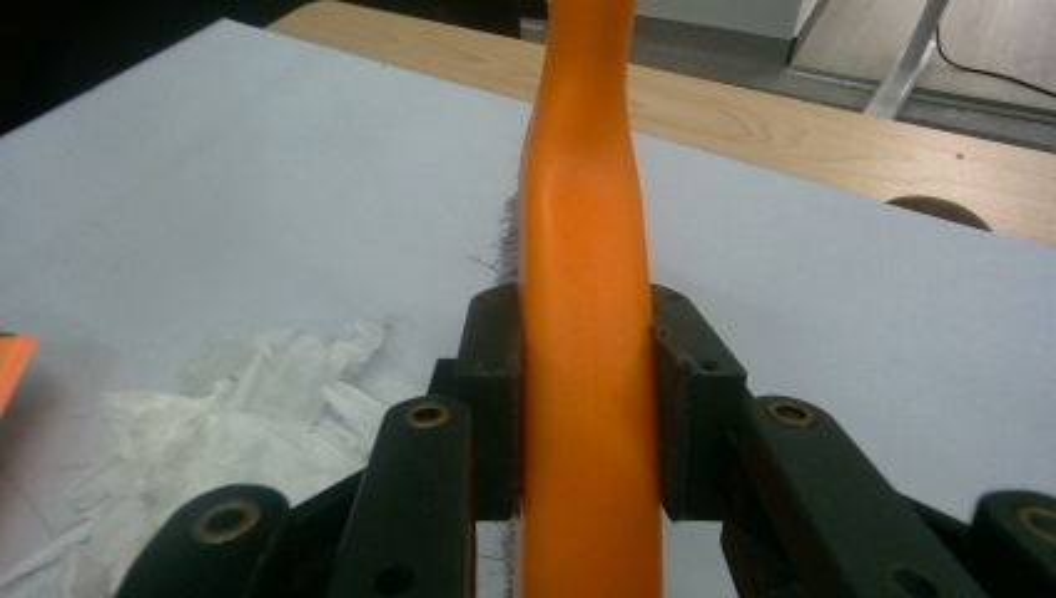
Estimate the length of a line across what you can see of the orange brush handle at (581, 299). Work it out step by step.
True size: about 2.1 cm
Edge pixels: (521, 299), (648, 299)
Size in the image = 648 - 521 = 127 px
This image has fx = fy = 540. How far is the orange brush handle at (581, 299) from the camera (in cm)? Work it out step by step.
Distance from the camera = focal length * true size / size in the image = 540 * 2.1 / 127 = 8.9 cm
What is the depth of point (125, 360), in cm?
23.8
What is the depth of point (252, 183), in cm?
31.1
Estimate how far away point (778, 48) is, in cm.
152.3
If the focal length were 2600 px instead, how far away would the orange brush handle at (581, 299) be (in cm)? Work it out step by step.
Distance from the camera = focal length * true size / size in the image = 2600 * 2.1 / 127 = 43.0 cm
